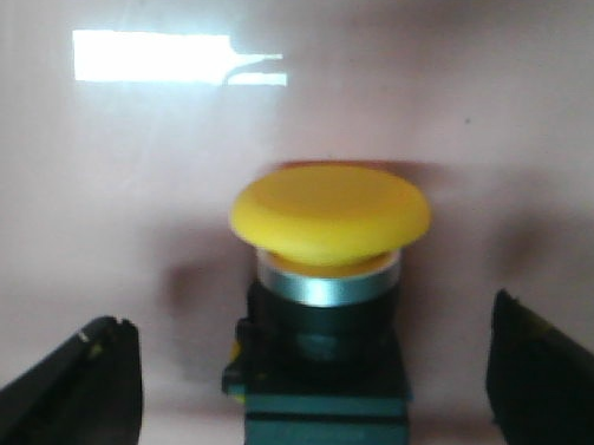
From the current fingertip position, the button at x=330, y=221 is reached by moving 0 centimetres right, 3 centimetres up and 0 centimetres back.
